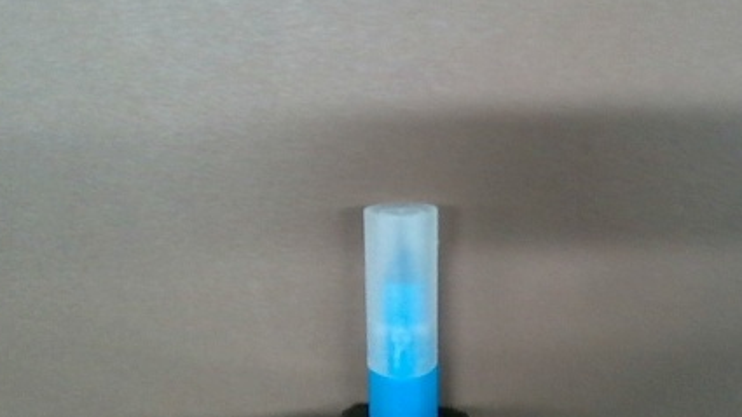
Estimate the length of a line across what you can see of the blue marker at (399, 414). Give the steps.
Actual size: about 1.4 cm
Edge pixels: (370, 414), (437, 414)
Size in the image = 437 - 370 = 67 px
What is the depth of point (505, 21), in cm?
14.3
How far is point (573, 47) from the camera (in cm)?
14.3
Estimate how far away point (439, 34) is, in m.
0.143
